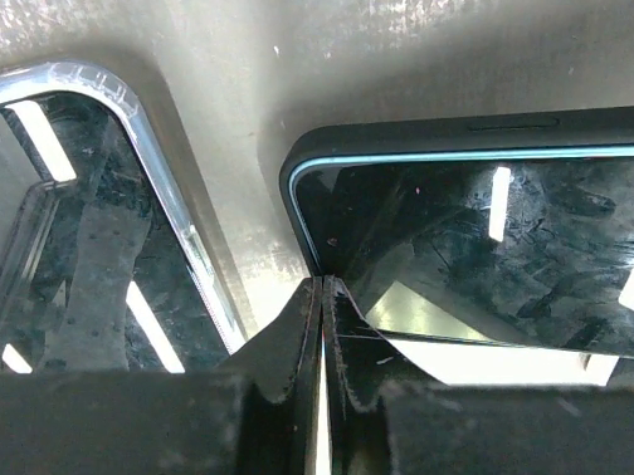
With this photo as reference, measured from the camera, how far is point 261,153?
0.426 feet

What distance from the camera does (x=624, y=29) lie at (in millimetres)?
127

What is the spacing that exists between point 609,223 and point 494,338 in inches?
2.05

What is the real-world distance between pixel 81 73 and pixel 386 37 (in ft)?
0.227

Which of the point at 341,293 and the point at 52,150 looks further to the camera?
the point at 341,293

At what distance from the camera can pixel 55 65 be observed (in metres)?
0.101

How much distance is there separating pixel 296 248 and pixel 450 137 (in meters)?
0.063

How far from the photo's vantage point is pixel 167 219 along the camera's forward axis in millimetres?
124

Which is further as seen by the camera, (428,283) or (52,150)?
(428,283)

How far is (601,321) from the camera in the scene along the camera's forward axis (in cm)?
13.4

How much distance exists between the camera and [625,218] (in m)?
0.109

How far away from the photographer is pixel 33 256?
12.3 centimetres

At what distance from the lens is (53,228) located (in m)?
0.119

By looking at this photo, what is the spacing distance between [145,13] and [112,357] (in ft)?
0.330

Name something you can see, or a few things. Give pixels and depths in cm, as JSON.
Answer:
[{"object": "silver-edged handset", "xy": [166, 195], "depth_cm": 12.1}]

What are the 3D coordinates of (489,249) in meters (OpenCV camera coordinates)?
(0.043, 0.003, 0.123)

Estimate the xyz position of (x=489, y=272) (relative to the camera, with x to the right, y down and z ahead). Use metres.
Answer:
(0.045, 0.009, 0.129)

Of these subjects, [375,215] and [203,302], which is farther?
[203,302]
